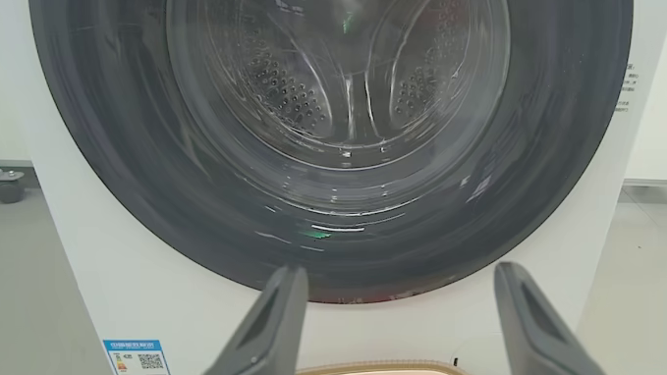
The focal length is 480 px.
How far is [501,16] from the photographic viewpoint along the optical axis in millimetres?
392

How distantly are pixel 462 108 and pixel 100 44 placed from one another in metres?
0.312

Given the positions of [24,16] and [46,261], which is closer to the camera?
[24,16]

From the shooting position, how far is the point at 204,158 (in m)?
0.473

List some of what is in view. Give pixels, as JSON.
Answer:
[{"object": "glass", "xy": [342, 35]}]

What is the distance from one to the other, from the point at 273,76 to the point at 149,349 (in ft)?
1.196

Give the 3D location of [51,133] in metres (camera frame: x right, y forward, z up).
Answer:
(-0.252, 0.466, 0.047)

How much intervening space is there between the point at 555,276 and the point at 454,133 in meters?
0.206

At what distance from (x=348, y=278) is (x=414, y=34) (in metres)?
0.244

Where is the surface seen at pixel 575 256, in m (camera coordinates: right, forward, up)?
(0.267, 0.496, -0.076)

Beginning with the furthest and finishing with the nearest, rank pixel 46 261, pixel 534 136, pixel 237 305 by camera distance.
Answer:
pixel 46 261 → pixel 237 305 → pixel 534 136

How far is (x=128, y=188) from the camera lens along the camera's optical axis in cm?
45.3

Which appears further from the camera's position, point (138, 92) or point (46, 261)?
point (46, 261)

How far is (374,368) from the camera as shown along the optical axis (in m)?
0.531

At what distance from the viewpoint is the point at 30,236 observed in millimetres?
986

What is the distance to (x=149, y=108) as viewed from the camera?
44.7cm

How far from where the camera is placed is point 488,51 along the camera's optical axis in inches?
16.35

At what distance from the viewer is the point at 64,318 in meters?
0.778
